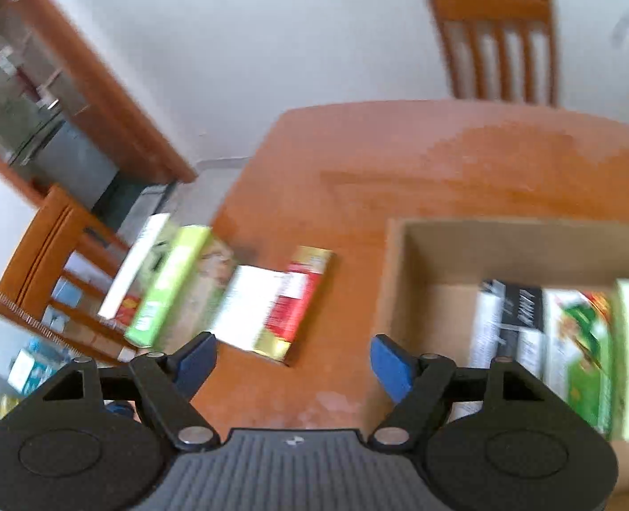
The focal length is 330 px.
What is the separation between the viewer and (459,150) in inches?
16.00

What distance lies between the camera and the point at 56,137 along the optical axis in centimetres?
191.8

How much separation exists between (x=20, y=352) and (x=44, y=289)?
0.767m

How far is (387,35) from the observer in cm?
87.9

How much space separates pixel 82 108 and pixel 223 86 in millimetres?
1162

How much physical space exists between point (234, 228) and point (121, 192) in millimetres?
2457

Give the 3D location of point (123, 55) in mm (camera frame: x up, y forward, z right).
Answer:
(1087, 1310, -1001)

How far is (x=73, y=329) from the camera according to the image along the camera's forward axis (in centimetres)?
116.1

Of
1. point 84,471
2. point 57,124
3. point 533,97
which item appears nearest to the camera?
point 84,471

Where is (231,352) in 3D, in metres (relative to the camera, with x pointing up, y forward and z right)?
(-0.111, 0.359, -0.095)

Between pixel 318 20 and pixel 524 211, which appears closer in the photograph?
pixel 524 211

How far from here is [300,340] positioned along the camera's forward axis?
1.111ft

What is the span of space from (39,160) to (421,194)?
2777 mm

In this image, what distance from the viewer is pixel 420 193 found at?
0.391 m

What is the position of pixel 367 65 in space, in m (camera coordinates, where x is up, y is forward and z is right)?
(0.665, 1.010, 0.193)

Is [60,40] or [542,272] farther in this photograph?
[60,40]

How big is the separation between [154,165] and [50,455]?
224.6cm

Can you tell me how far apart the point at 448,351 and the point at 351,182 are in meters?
0.261

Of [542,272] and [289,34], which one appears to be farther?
[289,34]

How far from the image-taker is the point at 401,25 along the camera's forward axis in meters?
0.826

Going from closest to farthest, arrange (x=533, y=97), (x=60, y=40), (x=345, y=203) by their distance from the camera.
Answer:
(x=345, y=203)
(x=533, y=97)
(x=60, y=40)

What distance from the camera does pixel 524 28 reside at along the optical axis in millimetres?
629

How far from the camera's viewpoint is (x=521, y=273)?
25.7 cm
